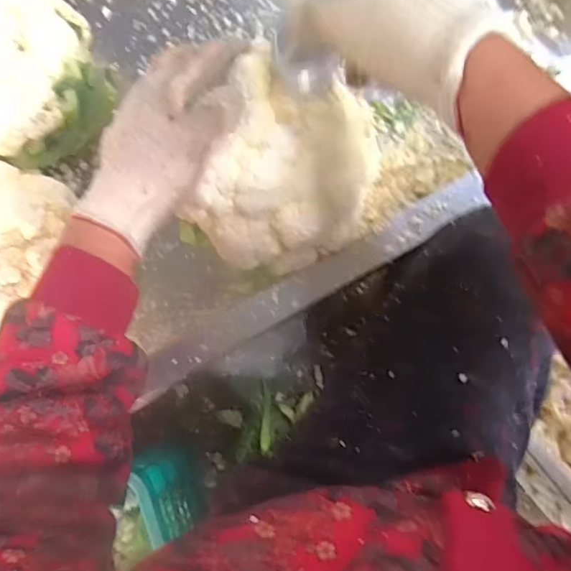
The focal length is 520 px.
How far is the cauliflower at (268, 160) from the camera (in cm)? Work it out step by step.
Opposite edges: (337, 80), (268, 266)
Physical size ≈ 15.7 cm
Apparent size = √((337 − 268)² + (266 − 80)²) = 198 px
Depth = focal length × physical size ÷ apparent size = 520 × 15.7 ÷ 198 = 41.2 cm
